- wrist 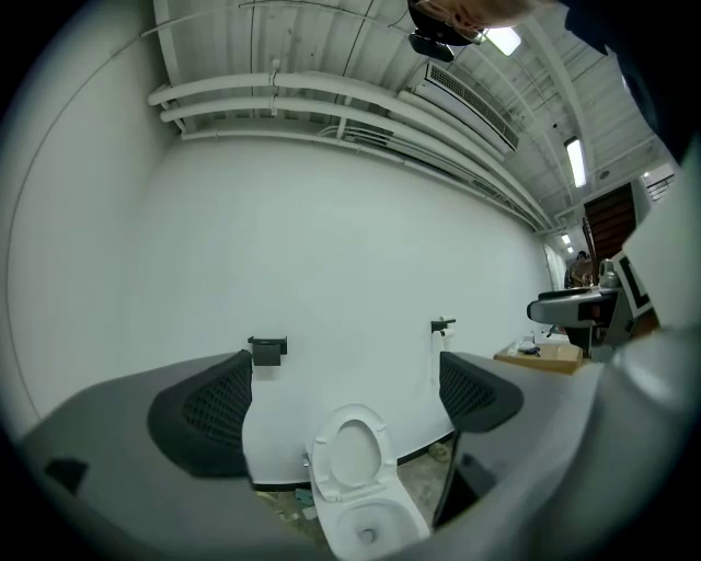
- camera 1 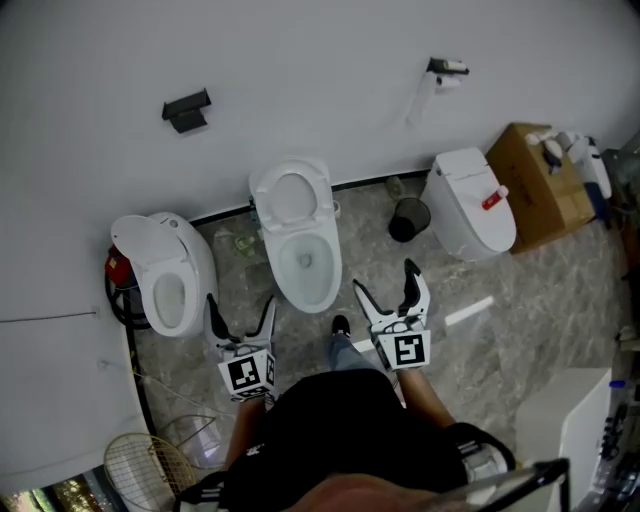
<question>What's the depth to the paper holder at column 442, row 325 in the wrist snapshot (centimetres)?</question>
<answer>102.7 centimeters, roughly.</answer>
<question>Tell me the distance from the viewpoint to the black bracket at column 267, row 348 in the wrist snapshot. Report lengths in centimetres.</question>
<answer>It's 67.3 centimeters away.</answer>
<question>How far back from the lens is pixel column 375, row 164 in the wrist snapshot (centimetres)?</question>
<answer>124.2 centimeters.</answer>
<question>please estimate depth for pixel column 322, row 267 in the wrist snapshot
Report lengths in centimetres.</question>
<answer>93.5 centimeters from the camera.</answer>
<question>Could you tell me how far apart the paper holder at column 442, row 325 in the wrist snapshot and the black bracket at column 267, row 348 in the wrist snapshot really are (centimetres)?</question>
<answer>Roughly 108.3 centimeters in a straight line.</answer>
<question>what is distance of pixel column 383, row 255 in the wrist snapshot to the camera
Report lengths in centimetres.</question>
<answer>Pixel column 383, row 255 in the wrist snapshot sits about 107.0 centimeters away.</answer>
